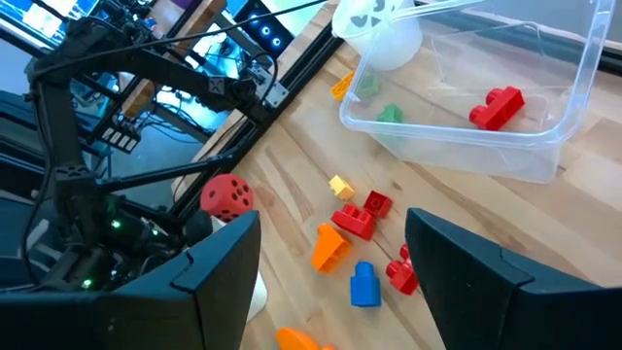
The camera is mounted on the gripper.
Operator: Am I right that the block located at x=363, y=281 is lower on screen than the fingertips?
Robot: yes
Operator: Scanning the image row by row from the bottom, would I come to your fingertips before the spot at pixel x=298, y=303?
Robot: no
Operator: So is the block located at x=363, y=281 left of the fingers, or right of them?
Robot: right
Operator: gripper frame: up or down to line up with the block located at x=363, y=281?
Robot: down
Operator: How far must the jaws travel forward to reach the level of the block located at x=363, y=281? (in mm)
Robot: 259
